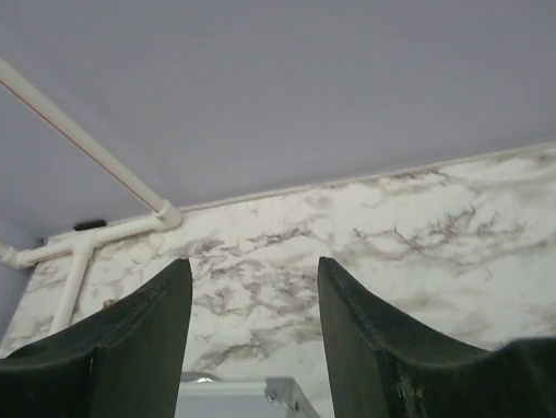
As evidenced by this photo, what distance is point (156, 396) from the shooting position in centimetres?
10.1

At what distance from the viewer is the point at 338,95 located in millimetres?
511

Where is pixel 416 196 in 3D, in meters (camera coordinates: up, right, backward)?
(0.016, 0.181, -0.562)

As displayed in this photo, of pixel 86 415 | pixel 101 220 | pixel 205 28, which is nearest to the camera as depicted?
pixel 86 415

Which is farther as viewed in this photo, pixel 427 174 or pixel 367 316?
pixel 427 174

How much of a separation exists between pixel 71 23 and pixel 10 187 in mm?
415

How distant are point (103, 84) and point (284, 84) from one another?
22.9 cm

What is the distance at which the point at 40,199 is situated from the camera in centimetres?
76.9

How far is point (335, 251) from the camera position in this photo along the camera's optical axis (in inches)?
22.30

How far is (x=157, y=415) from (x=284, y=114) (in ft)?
1.57

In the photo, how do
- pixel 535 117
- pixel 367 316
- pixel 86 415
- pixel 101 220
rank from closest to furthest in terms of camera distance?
pixel 86 415 < pixel 367 316 < pixel 535 117 < pixel 101 220

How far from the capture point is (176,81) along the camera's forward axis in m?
0.52

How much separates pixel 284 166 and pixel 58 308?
44.1 centimetres

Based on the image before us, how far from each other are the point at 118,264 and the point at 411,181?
49.8 cm

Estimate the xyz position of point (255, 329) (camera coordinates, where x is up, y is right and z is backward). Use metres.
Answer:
(-0.156, -0.030, -0.553)

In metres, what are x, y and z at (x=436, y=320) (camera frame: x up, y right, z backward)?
(-0.120, 0.172, -0.466)

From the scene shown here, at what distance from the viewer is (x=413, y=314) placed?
18.87 inches

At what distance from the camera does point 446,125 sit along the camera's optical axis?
0.53 metres

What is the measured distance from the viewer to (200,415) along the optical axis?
0.23m

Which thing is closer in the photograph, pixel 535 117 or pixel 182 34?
pixel 182 34

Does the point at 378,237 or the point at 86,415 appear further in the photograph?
the point at 378,237

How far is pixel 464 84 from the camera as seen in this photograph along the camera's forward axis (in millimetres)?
479

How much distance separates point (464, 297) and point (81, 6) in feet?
1.68
